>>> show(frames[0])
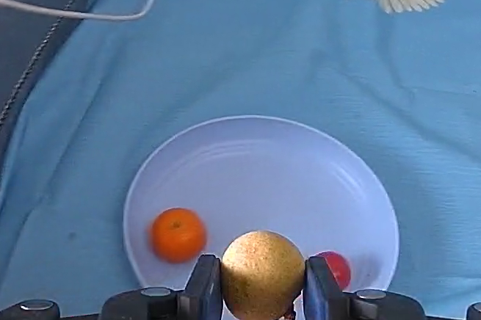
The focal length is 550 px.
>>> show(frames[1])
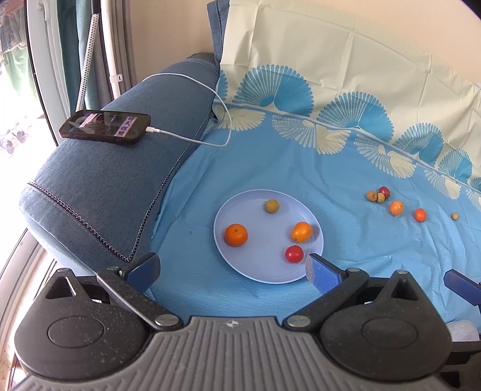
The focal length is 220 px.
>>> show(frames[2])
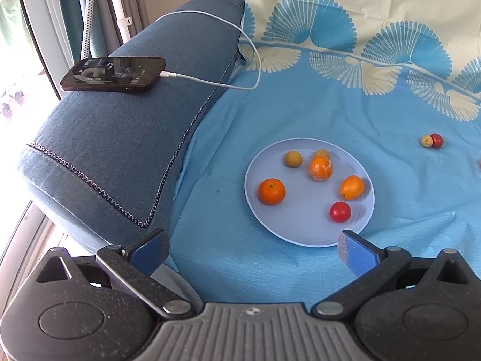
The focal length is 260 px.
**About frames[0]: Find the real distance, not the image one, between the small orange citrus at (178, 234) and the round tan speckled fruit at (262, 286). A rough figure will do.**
Just about 23 cm.

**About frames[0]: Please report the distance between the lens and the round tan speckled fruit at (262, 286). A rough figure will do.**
13 cm, roughly.

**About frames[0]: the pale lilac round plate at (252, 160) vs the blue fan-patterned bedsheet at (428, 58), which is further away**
The blue fan-patterned bedsheet.

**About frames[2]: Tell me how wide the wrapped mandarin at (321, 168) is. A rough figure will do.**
Somewhere near 4 cm.

